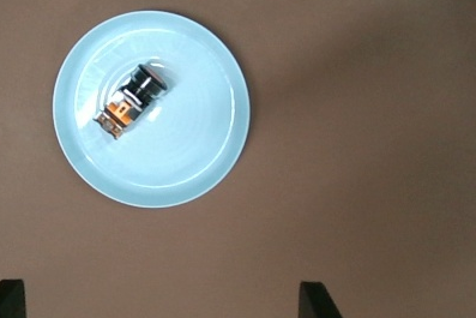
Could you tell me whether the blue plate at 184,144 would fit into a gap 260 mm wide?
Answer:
yes
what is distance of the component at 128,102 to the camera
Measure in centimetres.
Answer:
41.2 cm
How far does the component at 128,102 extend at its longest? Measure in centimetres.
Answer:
6.8 cm
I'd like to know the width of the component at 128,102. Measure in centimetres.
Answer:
3.0 cm
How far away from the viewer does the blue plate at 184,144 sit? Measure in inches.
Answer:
17.7 in
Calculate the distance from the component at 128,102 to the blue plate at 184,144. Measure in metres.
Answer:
0.072 m
